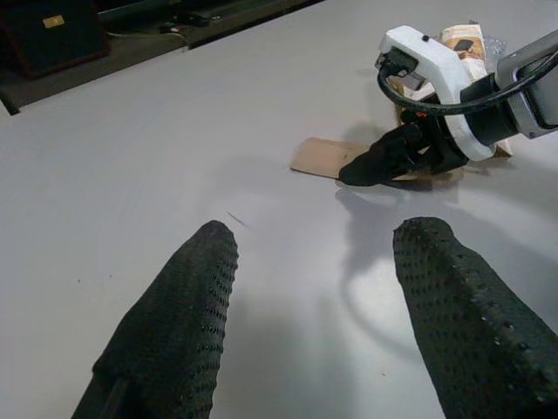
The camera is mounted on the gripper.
Q: Distance, the card near [328, 156] to the spot at pixel [50, 48]?
[A] 43.6 cm
[B] 86.9 cm
[C] 61.6 cm
A: [B] 86.9 cm
Q: From where this photo was taken, how far away is the card near [328, 156]?
[A] 36.0 cm
[B] 77.2 cm
A: [A] 36.0 cm
Q: From the camera, how far is the spot at pixel [479, 297]?
[A] 11.8 cm
[B] 6.5 cm
A: [B] 6.5 cm
Q: From this vantage point, how far off is the spot at pixel [506, 113]?
[A] 23.3 cm
[B] 9.0 cm
[C] 5.6 cm
[D] 14.4 cm
A: [A] 23.3 cm
Q: Give an estimate of the distance between the spot at pixel [101, 268] and the spot at pixel [479, 297].
[A] 53.1 cm
[B] 100.5 cm
[C] 28.0 cm
A: [C] 28.0 cm
